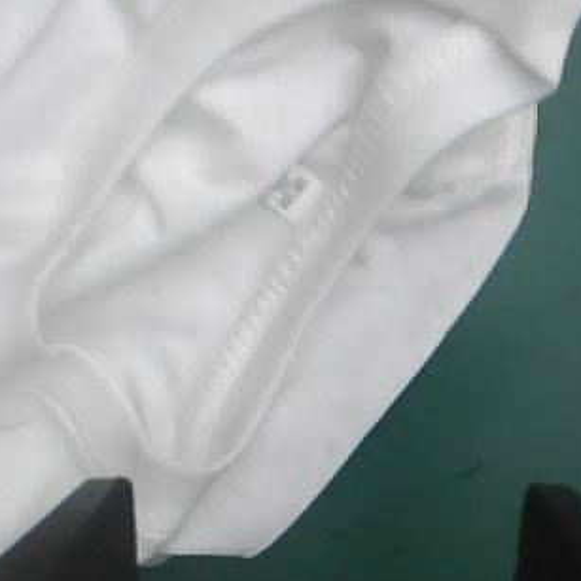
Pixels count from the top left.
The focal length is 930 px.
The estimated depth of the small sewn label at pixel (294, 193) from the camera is twenty-six centimetres.
